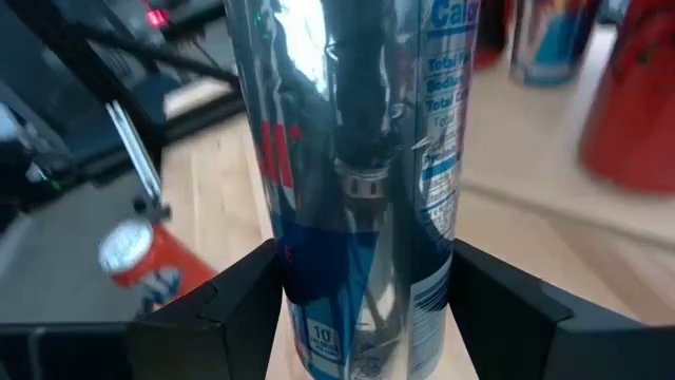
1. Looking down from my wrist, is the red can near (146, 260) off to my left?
yes
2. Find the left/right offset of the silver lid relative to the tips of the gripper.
0.210 m left
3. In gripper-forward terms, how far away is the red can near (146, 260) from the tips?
0.172 m
